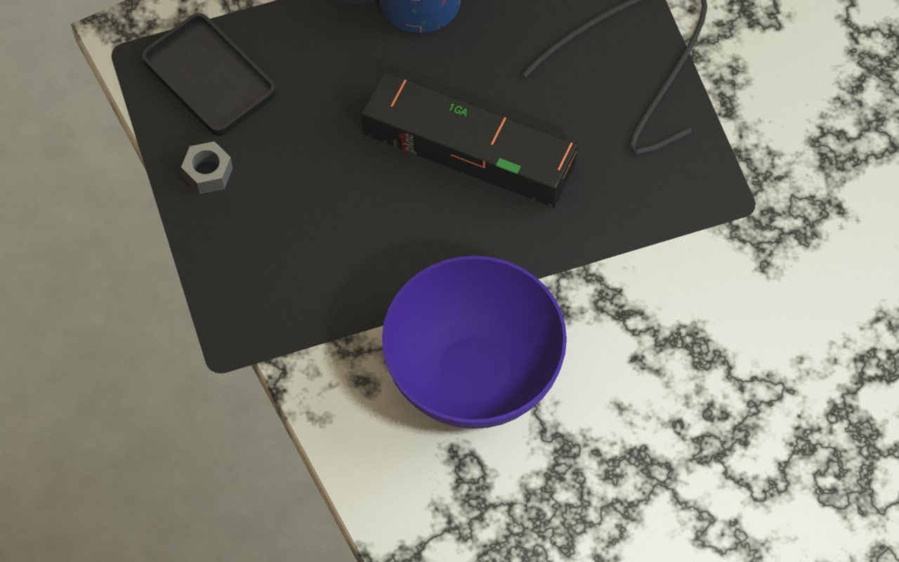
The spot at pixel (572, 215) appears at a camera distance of 2.03 meters.
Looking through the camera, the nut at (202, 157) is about 2.05 meters away.
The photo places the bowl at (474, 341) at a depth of 1.97 meters.
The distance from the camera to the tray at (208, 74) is 2.10 meters.
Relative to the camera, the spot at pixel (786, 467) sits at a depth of 1.92 meters.
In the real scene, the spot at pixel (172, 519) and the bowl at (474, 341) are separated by 0.97 meters, point to point.
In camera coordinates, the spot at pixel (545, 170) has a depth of 2.01 meters.
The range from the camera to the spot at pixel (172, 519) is 2.84 meters.
